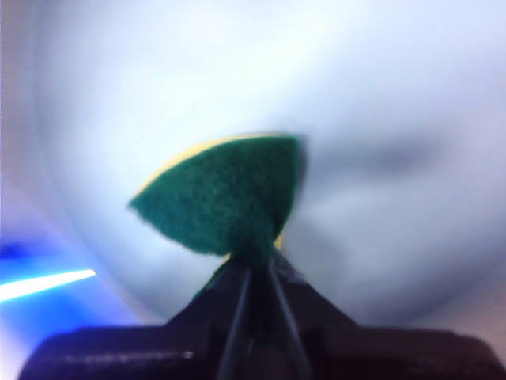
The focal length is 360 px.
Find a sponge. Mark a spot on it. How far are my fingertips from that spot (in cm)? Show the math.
Where the fingertips would meet: at (258, 257), depth: about 13.4 cm
Sponge: at (222, 201), depth: about 13.5 cm
Forward = object depth - fingertip depth = 13.5 - 13.4 = 0.1 cm
Right of the fingertips: about -1.4 cm
Down from the fingertips: about -2.1 cm
Total distance = sqrt(forward^2 + right^2 + down^2) = sqrt(0.1^2 + (-1.4)^2 + (-2.1)^2) = 2.5 cm
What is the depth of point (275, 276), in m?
0.10
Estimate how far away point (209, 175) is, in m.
0.14
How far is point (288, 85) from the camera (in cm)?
17.5
